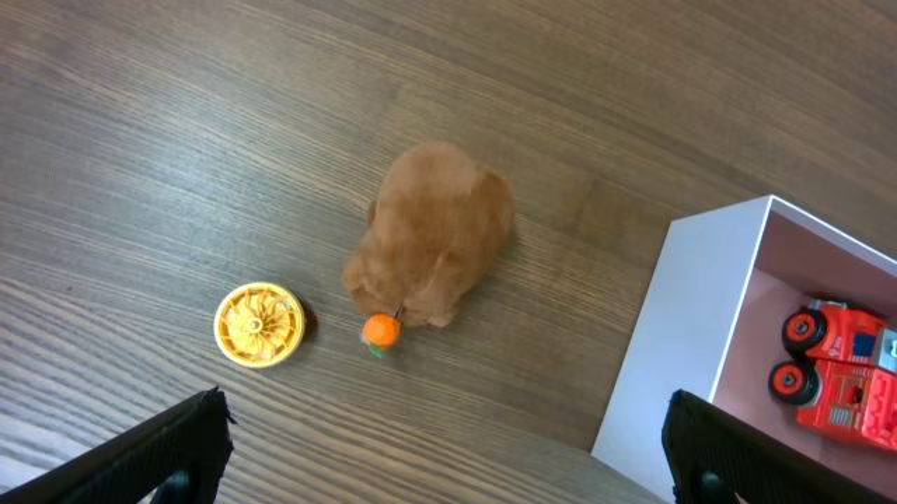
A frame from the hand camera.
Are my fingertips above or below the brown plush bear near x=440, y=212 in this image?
below
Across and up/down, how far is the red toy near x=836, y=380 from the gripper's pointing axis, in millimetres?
right: 275 millimetres, down: 150 millimetres
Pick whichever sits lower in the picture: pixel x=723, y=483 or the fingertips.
pixel x=723, y=483
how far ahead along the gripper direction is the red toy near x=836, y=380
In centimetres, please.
about 17.8 centimetres
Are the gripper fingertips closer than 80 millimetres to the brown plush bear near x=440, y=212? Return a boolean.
false
